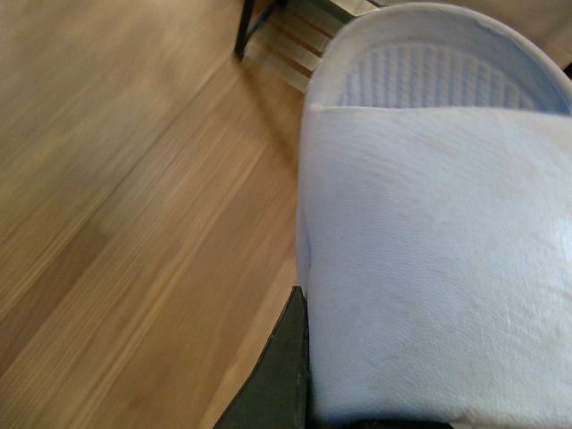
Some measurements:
When you look at this photo, can you tell me which of the two, the surface at (540, 351) or the surface at (133, 392), is positioned farther away from the camera that took it? Answer in a sentence.
=> The surface at (133, 392) sits farther back.
Okay, the surface at (500, 323) versus the surface at (84, 259): which one's closer to the camera? Answer in a sentence.
=> It looks like the surface at (500, 323) is nearer.
Am I right that the surface at (149, 344) is closer to the camera than the surface at (430, 34), or not? Yes or no?
=> No
What depth does the camera see the surface at (444, 138) at in cm? Tell me briefly.
=> Looks like 7.9 centimeters.
